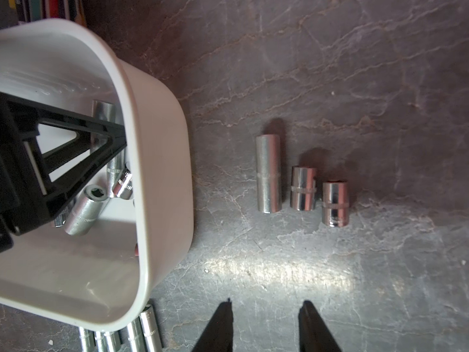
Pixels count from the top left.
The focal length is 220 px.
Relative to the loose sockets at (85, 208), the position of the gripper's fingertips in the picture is lower.
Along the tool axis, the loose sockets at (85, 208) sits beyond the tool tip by 10 cm.
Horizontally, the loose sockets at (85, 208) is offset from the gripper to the left.
